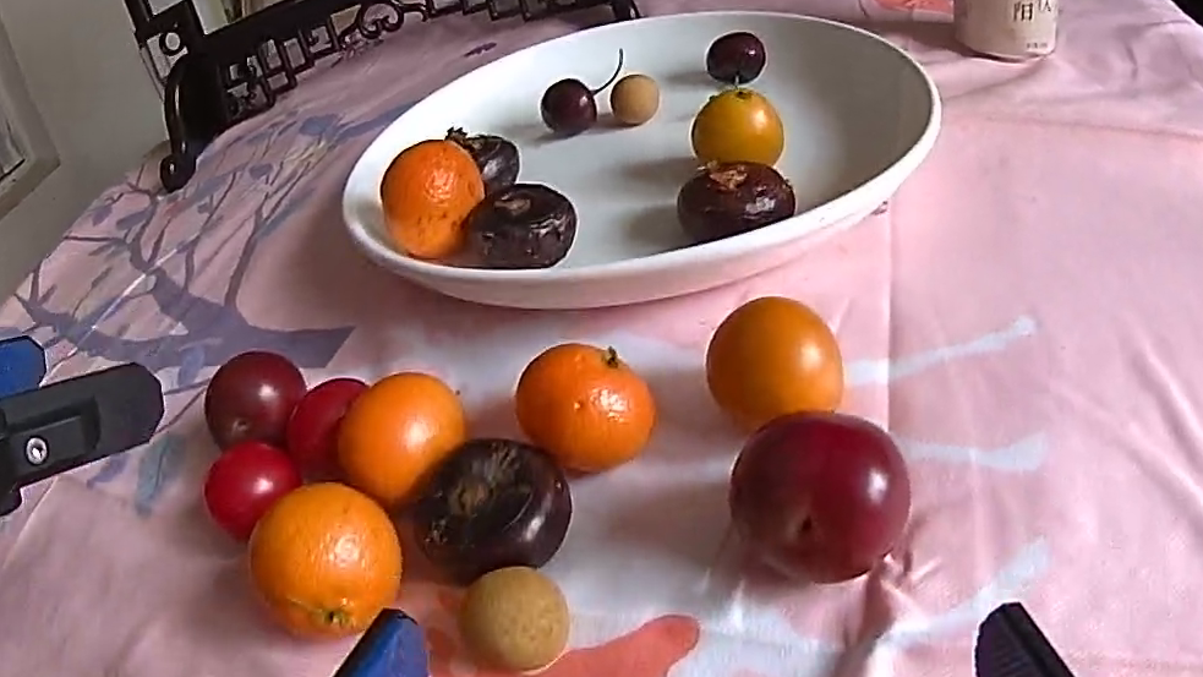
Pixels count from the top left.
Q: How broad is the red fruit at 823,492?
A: around 4.0 centimeters
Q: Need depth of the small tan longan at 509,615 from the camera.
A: around 15.8 centimeters
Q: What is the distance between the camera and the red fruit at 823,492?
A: around 15.6 centimeters
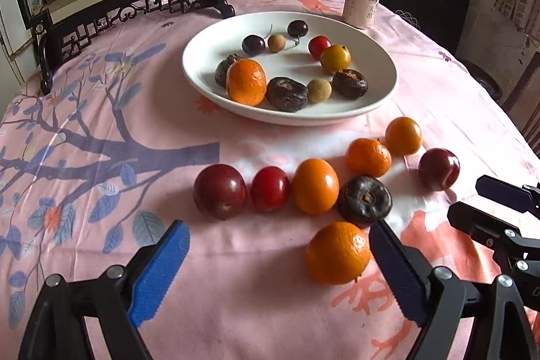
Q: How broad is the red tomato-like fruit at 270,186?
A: around 2.7 centimeters
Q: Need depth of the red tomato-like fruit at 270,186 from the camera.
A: around 16.6 centimeters
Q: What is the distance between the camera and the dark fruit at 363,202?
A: around 16.6 centimeters
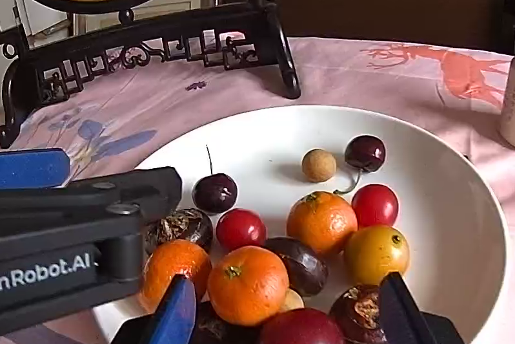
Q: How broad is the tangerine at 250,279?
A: around 3.9 centimeters
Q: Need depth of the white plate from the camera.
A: around 24.6 centimeters
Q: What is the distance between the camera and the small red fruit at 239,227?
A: around 22.2 centimeters
